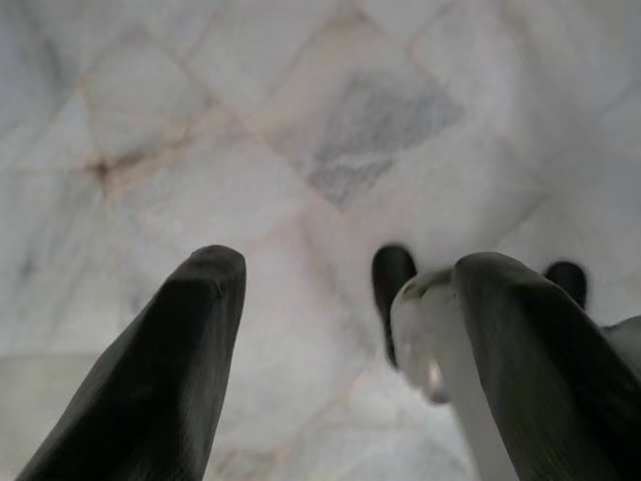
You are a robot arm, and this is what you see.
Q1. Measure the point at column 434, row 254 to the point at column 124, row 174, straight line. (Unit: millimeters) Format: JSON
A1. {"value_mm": 512}

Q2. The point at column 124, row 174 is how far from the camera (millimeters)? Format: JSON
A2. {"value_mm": 658}

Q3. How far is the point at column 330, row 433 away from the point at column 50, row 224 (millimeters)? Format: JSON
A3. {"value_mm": 573}

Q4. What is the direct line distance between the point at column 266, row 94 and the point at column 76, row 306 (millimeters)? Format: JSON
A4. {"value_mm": 468}

